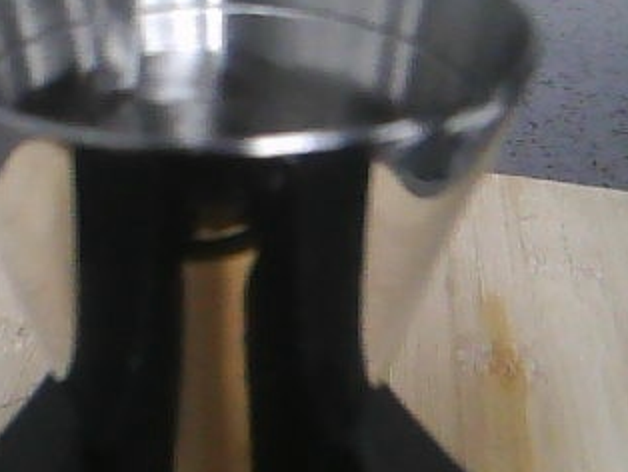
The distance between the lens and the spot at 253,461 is eighty-one millimetres.
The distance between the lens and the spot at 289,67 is ninety-eight millimetres.
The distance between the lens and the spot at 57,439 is eighty-eight millimetres.
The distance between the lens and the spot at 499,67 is seventy-six millimetres.
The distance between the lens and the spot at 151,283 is sixty-four millimetres.
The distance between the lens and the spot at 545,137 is three hundred seventy-eight millimetres.
